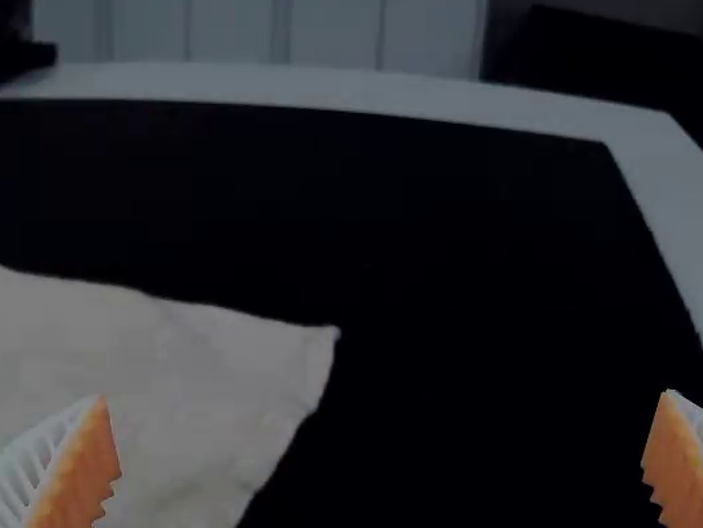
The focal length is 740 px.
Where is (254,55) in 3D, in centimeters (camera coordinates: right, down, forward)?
(-51.0, -109.5, 367.5)

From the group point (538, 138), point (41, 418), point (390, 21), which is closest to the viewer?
point (41, 418)

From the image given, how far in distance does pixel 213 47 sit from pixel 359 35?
0.786 meters

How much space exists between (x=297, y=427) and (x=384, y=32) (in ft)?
11.014

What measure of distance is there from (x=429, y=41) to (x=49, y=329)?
3292mm

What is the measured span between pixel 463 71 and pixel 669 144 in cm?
270.5

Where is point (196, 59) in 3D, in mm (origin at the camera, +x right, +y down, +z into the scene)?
(-837, -1105, 3724)

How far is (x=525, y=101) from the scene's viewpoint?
102.2 centimetres

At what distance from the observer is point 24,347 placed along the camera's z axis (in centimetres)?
42.2

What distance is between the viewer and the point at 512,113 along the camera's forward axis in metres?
0.961

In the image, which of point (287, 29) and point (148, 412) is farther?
point (287, 29)

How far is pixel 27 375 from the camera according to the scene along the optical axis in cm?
39.8

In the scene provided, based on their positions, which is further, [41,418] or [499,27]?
[499,27]

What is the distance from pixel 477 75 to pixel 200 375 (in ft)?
10.973

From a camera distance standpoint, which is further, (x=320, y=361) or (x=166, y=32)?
(x=166, y=32)

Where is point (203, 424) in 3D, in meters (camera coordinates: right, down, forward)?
(-0.078, 0.084, 0.373)

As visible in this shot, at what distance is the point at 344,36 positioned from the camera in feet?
11.631

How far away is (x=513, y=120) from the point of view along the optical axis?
932 millimetres

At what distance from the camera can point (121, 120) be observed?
2.674 ft

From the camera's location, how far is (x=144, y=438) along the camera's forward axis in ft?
1.180

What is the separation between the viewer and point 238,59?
369.9cm

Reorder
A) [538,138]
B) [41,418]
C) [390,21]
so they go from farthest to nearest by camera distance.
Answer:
[390,21] → [538,138] → [41,418]

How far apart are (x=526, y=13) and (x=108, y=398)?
384.1 centimetres
